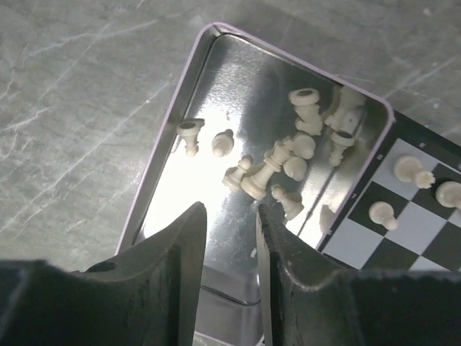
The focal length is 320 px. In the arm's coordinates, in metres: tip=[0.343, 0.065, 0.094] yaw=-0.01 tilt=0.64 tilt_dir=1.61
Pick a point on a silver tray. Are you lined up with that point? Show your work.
Silver tray: at (241, 75)
Spot straight below the gripper: (240, 167)
Offset right in the picture ≈ 0.000 m
Offset up in the picture ≈ 0.062 m
Picture right, in the arm's axes = (cos(yaw), sin(yaw)) = (cos(-0.01), sin(-0.01)) = (1.000, -0.010)
Picture up, in the arm's axes = (-sin(yaw), cos(yaw)) = (0.010, 1.000)
Move = offset right * picture right + offset up * picture up = 0.000 * (1.000, -0.010) + 0.062 * (0.010, 1.000) = (0.001, 0.062) m
Goal = tip + move = (0.343, 0.065) + (0.001, 0.062) = (0.344, 0.127) m
Length of the move = sqrt(0.001^2 + 0.062^2) = 0.062 m
Lined up (within 0.02 m)? 0.062 >= 0.02, so no
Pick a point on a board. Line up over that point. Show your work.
Board: at (435, 242)
Spot straight below the gripper: (240, 167)
Offset right in the picture ≈ 0.142 m
Offset up in the picture ≈ -0.053 m
Picture right, in the arm's axes = (cos(yaw), sin(yaw)) = (cos(-0.01), sin(-0.01)) = (1.000, -0.010)
Picture up, in the arm's axes = (-sin(yaw), cos(yaw)) = (0.010, 1.000)
Move = offset right * picture right + offset up * picture up = 0.142 * (1.000, -0.010) + (-0.053) * (0.010, 1.000) = (0.141, -0.054) m
Goal = tip + move = (0.343, 0.065) + (0.141, -0.054) = (0.484, 0.011) m
Length of the move = sqrt(0.141^2 + (-0.054)^2) = 0.151 m
Lined up before moving (within 0.02 m)? 0.151 >= 0.02, so no
